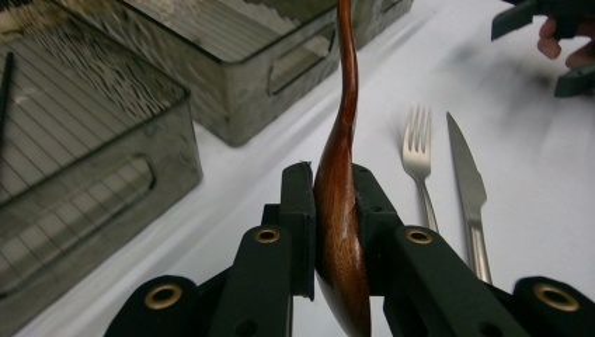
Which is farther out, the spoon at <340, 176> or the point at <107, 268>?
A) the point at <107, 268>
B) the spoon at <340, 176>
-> A)
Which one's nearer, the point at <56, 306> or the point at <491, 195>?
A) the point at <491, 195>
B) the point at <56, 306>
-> B)
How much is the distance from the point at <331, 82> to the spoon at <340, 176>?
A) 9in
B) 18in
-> A)
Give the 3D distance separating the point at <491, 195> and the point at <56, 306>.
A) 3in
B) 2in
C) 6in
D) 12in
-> D)
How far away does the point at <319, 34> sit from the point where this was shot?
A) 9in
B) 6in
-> A)
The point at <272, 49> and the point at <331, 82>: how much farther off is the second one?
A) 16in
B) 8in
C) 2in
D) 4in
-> D)
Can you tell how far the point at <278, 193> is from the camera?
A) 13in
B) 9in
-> B)
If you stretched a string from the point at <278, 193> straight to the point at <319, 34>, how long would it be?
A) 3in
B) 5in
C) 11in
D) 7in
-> B)
